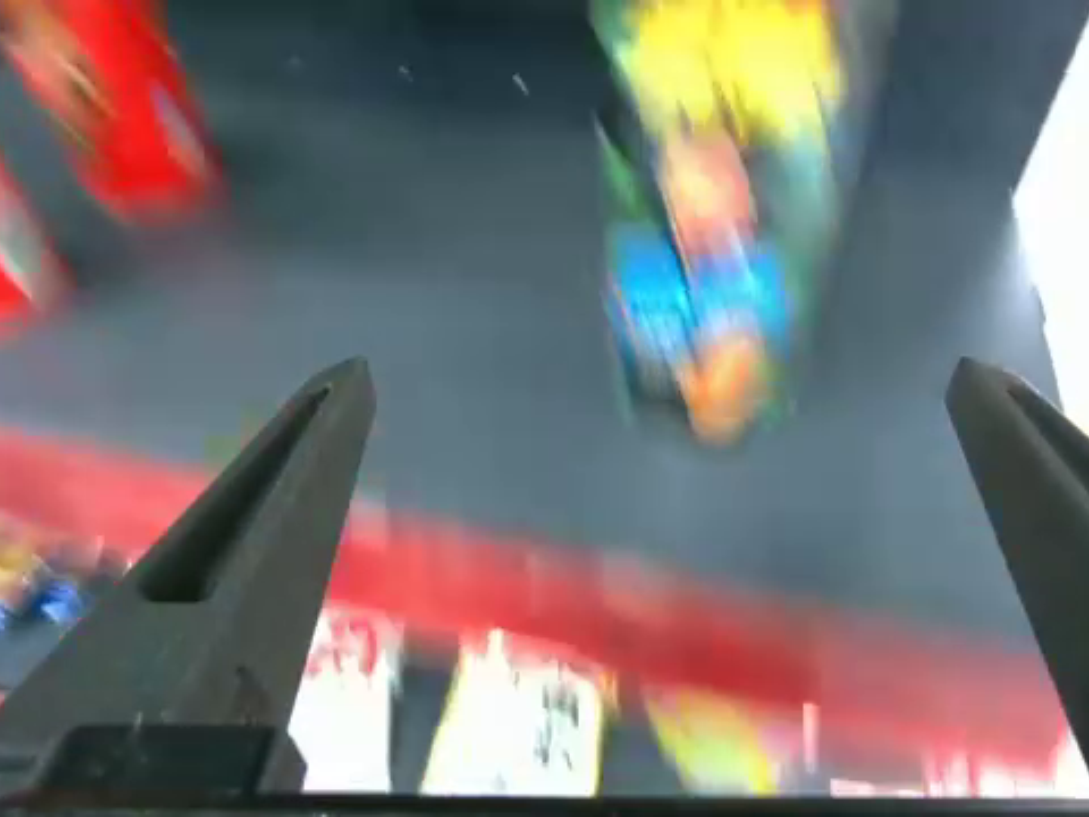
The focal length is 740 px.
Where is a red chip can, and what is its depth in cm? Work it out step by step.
Position in the image: (87, 46)
Endpoints: (52, 117), (179, 69)
Span in pixels = sqrt((179 - 52)^2 + (117 - 69)^2) = 136 px
Real span: about 6.4 cm
Distance from the camera = focal length * real span / span in pixels = 740 * 6.4 / 136 = 34.8 cm
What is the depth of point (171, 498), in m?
0.281
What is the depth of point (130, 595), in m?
0.076
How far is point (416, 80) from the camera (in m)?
0.471
